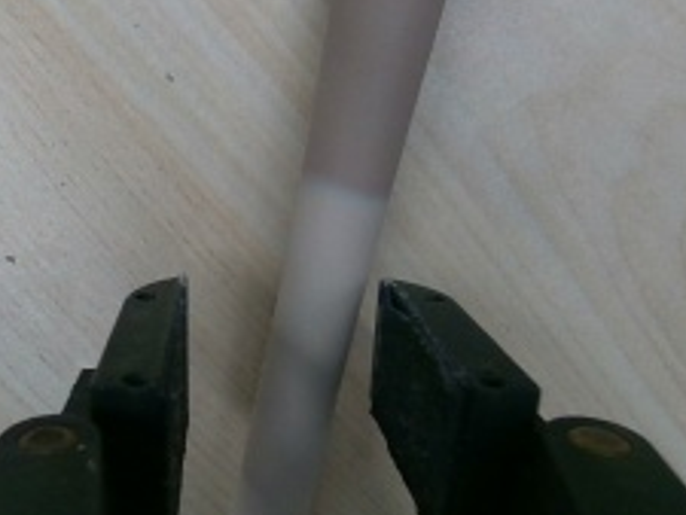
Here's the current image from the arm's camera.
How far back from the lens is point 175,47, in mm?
113 mm

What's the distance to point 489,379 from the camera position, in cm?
8 cm

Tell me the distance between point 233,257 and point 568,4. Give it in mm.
73 mm

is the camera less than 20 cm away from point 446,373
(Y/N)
Y

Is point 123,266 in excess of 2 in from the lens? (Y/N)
Y

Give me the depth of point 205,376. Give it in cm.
12 cm

